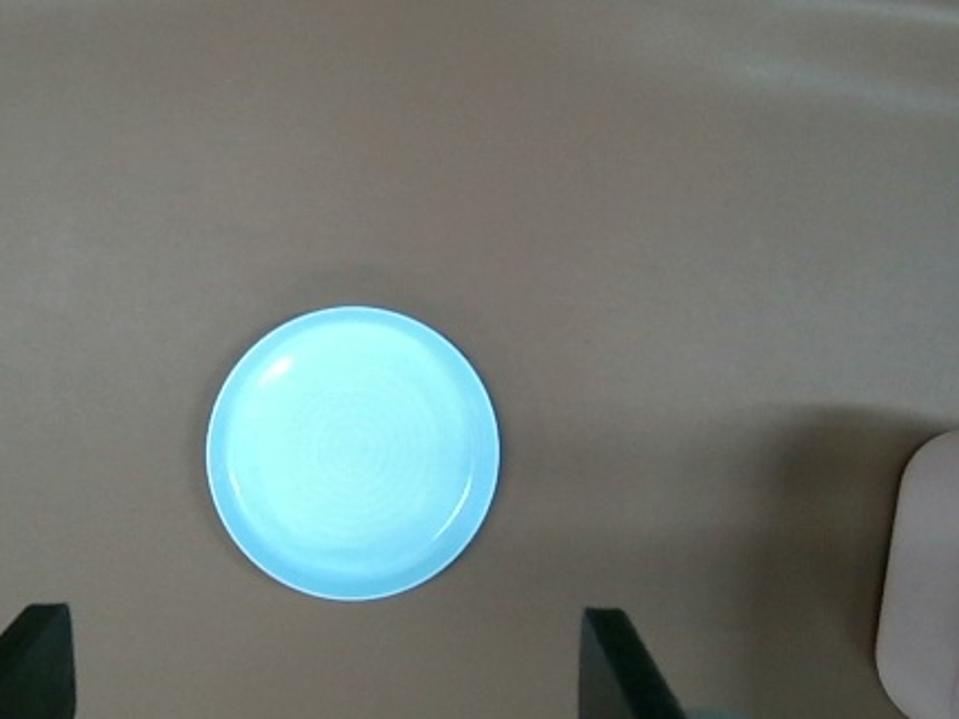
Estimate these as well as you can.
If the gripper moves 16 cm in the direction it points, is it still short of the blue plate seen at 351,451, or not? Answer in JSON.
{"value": true}
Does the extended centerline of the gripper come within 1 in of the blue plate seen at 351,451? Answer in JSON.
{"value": false}
